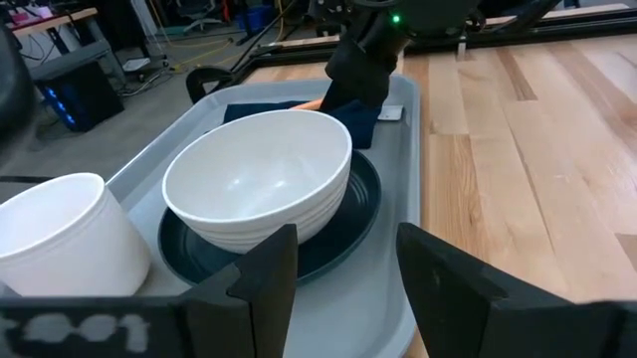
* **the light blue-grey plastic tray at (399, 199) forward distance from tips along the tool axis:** 7.0 inches
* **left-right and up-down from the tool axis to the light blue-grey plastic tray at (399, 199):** 2.4 inches right; 2.4 inches down
